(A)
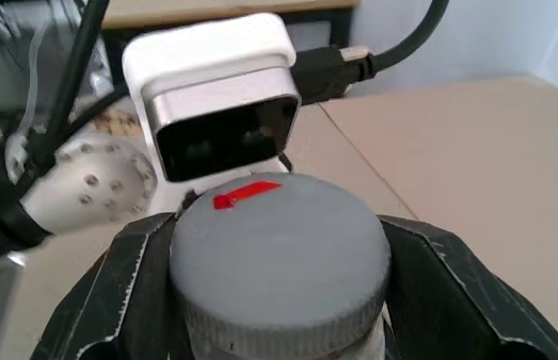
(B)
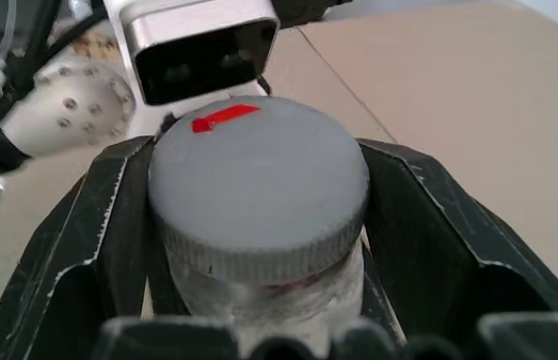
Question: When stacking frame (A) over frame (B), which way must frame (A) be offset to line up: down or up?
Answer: Up.

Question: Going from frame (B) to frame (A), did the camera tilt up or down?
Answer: Up.

